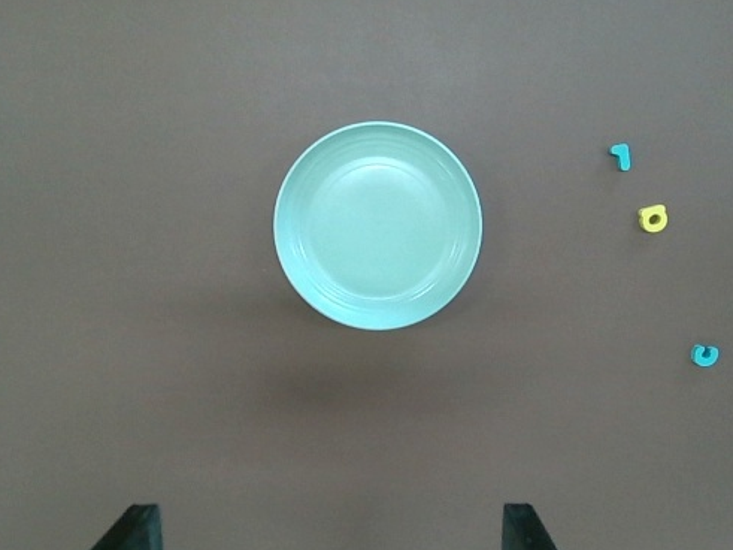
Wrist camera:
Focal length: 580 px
Operator: If I drew a straight line from pixel <272, 423> to the green plate at <379, 224>, how long would it be?
A. 0.239m
B. 0.383m
Robot: A
Operator: does the green plate at <379, 224> sit further than 0.3m away from the lens
A. Yes
B. No
Robot: A
Operator: How far away does pixel <264, 440> sit from the point where this was shot?
A. 0.229m
B. 0.375m
C. 0.140m
D. 0.614m
Robot: D
Operator: What's the distance to pixel <126, 244> from the camera position?
A. 1.000m
B. 0.577m
Robot: B
Operator: I need the actual distance from pixel <605, 486> to pixel <236, 271>, not the on-screen one.
A. 0.891m
B. 0.461m
Robot: B
Operator: Report the depth value at pixel <93, 371>.
A. 1.283m
B. 0.602m
Robot: B
